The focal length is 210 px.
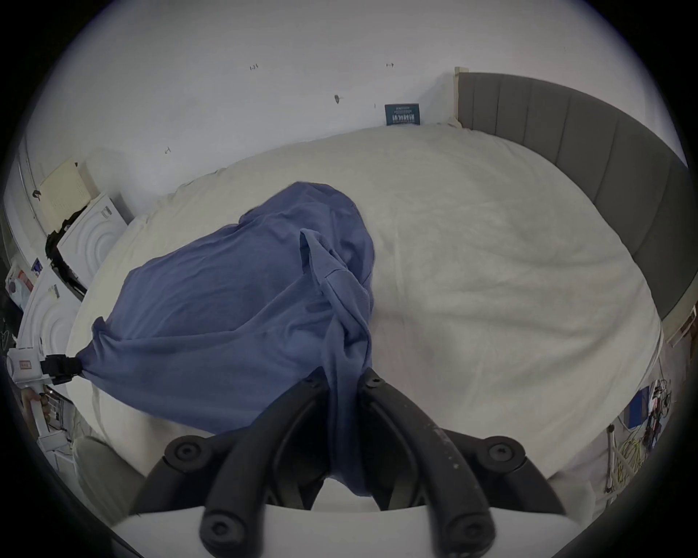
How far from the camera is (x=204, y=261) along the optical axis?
0.286 m

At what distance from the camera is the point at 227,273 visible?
263 millimetres

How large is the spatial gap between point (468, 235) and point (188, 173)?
4.493ft

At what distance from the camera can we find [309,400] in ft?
0.248

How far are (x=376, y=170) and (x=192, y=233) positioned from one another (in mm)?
458

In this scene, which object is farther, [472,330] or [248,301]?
[248,301]

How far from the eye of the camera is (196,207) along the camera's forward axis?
0.511 metres

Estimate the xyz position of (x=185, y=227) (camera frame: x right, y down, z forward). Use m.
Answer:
(-0.445, -0.142, 0.433)

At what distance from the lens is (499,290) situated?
0.196 meters

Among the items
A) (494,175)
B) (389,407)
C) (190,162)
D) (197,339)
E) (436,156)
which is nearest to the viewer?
(389,407)

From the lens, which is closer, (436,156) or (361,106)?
(436,156)

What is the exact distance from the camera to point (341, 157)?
1.694ft

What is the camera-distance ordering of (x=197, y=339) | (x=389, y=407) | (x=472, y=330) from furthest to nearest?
(x=197, y=339)
(x=472, y=330)
(x=389, y=407)

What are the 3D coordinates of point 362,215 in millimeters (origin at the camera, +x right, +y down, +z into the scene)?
(20, -100, 312)

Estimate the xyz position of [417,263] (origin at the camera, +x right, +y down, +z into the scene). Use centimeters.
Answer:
(8.3, -1.9, 24.0)

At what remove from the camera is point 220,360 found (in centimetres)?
18.2

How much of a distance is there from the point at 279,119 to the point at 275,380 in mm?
1087

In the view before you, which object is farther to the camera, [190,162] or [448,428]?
[190,162]

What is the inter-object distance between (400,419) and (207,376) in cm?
21.1

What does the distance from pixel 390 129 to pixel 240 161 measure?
29.00 inches

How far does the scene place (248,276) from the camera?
0.829ft

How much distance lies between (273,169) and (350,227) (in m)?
0.467

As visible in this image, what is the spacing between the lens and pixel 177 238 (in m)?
0.403
